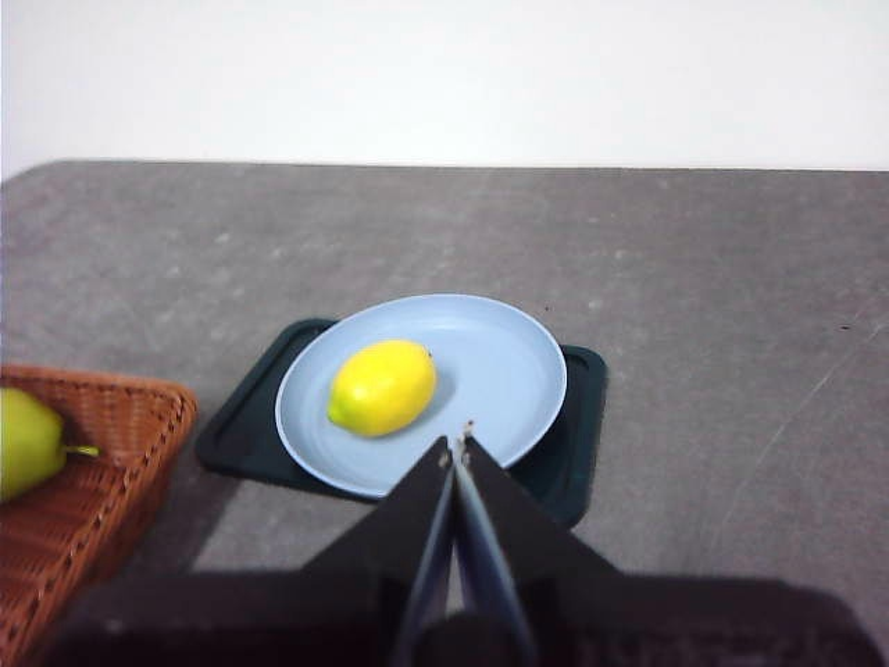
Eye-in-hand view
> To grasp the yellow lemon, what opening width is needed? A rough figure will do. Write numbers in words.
Six centimetres
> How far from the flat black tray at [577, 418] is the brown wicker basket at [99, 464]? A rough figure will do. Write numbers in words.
Thirty-three centimetres
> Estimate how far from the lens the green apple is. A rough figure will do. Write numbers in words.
Thirty-nine centimetres
